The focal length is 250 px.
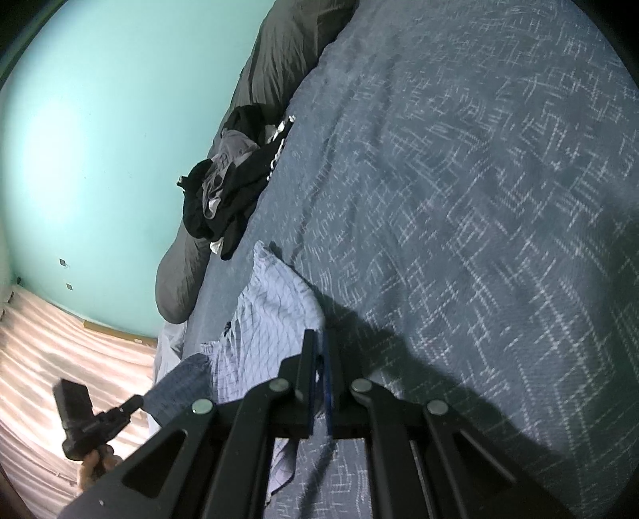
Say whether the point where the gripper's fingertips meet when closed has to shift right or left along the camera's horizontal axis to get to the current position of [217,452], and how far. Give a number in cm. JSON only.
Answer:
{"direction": "left", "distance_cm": 3.3}

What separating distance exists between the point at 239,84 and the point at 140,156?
0.65m

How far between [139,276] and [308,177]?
162.8 centimetres

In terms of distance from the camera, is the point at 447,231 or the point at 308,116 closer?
the point at 447,231

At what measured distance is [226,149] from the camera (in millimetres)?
627

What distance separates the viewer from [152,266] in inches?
52.43

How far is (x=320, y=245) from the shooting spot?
0.686 feet

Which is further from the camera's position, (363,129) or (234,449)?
(363,129)

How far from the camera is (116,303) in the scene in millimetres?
1486

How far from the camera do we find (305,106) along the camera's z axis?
1.495 feet

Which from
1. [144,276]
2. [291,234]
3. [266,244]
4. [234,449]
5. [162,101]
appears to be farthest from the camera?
[144,276]

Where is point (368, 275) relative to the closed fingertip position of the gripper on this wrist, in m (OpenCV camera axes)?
(0.030, -0.036, 0.021)

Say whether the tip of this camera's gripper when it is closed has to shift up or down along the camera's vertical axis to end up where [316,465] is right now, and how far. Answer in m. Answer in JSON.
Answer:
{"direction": "down", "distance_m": 0.091}

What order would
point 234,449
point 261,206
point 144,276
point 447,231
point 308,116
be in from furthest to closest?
1. point 144,276
2. point 261,206
3. point 308,116
4. point 447,231
5. point 234,449

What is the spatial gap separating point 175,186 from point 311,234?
3.798ft

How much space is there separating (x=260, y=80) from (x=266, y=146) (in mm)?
312

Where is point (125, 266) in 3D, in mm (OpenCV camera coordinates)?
(-1308, -55, 1282)

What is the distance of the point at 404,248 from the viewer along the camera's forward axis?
0.13 m

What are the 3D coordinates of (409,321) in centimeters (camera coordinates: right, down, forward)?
(4.4, 2.3, 11.4)

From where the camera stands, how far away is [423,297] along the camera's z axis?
4.28 inches

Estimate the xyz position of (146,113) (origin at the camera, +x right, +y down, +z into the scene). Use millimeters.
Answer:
(-804, -752, 743)

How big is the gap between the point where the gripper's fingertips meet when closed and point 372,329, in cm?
3.0

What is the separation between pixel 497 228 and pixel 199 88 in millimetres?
1188

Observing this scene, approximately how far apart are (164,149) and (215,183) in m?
0.61

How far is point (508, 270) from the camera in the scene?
0.07 metres

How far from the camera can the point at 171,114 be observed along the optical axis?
790 millimetres

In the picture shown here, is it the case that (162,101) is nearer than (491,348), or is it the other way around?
(491,348)
